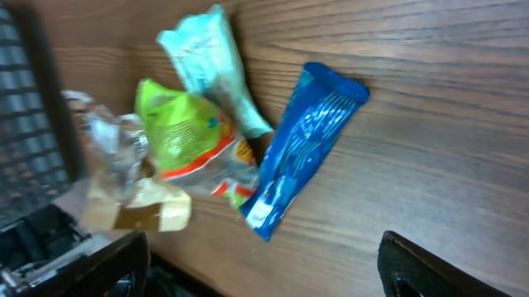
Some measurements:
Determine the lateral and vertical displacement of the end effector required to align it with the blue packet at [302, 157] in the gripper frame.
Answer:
3.1 centimetres right and 2.5 centimetres down
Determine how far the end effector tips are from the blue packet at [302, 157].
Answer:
12.7 centimetres
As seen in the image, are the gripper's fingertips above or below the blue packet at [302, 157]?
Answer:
below
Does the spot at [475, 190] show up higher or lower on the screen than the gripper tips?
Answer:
higher
